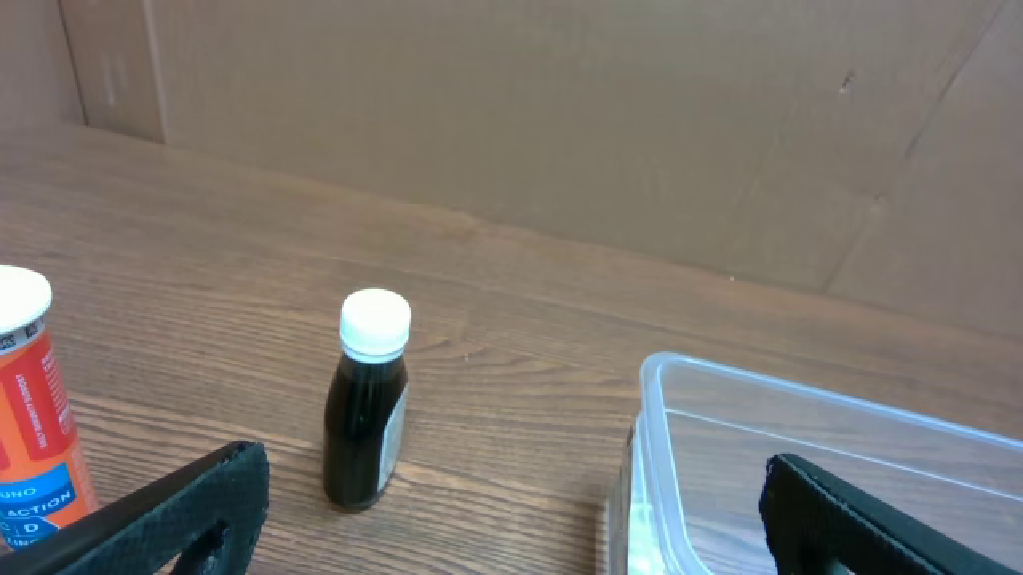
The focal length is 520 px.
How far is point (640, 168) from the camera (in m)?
0.569
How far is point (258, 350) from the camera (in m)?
0.345
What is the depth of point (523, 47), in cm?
51.6
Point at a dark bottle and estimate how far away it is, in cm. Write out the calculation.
Pixel: (363, 420)
Edge pixels: (328, 396), (405, 404)
Apparent size = √((405 - 328)² + (404 - 396)²) = 77 px
Actual size ≈ 3.4 cm
Distance from the camera = focal length × actual size / apparent size = 520 × 3.4 / 77 = 23.0 cm
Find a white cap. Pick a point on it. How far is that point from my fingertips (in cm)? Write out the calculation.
Where the fingertips would meet: at (508, 472), depth ≈ 9.5 cm
White cap: at (374, 310), depth ≈ 22.3 cm
Ahead = object depth - fingertip depth = 22.3 - 9.5 = 12.8 cm
Right of the fingertips ≈ -5.9 cm
Down from the fingertips ≈ -2.4 cm
Total distance = √(ahead² + right² + down²) = √(12.8² + (-5.9)² + (-2.4)²) = 14.3 cm
